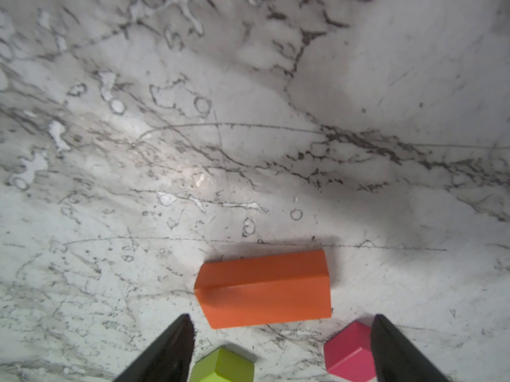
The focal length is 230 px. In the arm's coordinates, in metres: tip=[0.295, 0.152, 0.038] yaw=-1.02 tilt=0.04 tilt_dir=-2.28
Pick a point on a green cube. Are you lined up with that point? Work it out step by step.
Green cube: pixel (223, 373)
Spot straight below the gripper: (281, 302)
Gap right in the picture: about -0.035 m
Gap up in the picture: about -0.065 m
Picture right, in the arm's axes = (cos(yaw), sin(yaw)) = (cos(-1.02), sin(-1.02)) = (0.523, -0.852)
Picture up, in the arm's axes = (-sin(yaw), cos(yaw)) = (0.852, 0.523)
Move = gap right * picture right + gap up * picture up = -0.035 * (0.523, -0.852) + (-0.065) * (0.852, 0.523) = (-0.074, -0.004) m
Target = tip + move = (0.295, 0.152) + (-0.074, -0.004) = (0.221, 0.148) m
Length of the move = sqrt((-0.074)^2 + (-0.004)^2) = 0.074 m
Lined up (within 0.02 m)? 0.074 >= 0.02, so no
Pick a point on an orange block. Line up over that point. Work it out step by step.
Orange block: pixel (273, 288)
Spot straight below the gripper: (281, 302)
Gap right in the picture: about -0.003 m
Gap up in the picture: about 0.009 m
Picture right, in the arm's axes = (cos(yaw), sin(yaw)) = (cos(-1.02), sin(-1.02)) = (0.523, -0.852)
Picture up, in the arm's axes = (-sin(yaw), cos(yaw)) = (0.852, 0.523)
Move = gap right * picture right + gap up * picture up = -0.003 * (0.523, -0.852) + 0.009 * (0.852, 0.523) = (0.006, 0.007) m
Target = tip + move = (0.295, 0.152) + (0.006, 0.007) = (0.301, 0.159) m
Length of the move = sqrt(0.006^2 + 0.007^2) = 0.009 m
Already lined up (within 0.02 m)? 0.009 < 0.02, so yes
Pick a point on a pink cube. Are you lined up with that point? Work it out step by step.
Pink cube: pixel (346, 350)
Spot straight below the gripper: (281, 302)
Gap right in the picture: about 0.037 m
Gap up in the picture: about -0.045 m
Picture right, in the arm's axes = (cos(yaw), sin(yaw)) = (cos(-1.02), sin(-1.02)) = (0.523, -0.852)
Picture up, in the arm's axes = (-sin(yaw), cos(yaw)) = (0.852, 0.523)
Move = gap right * picture right + gap up * picture up = 0.037 * (0.523, -0.852) + (-0.045) * (0.852, 0.523) = (-0.019, -0.055) m
Target = tip + move = (0.295, 0.152) + (-0.019, -0.055) = (0.276, 0.097) m
Length of the move = sqrt((-0.019)^2 + (-0.055)^2) = 0.058 m
Lined up (within 0.02 m)? 0.058 >= 0.02, so no
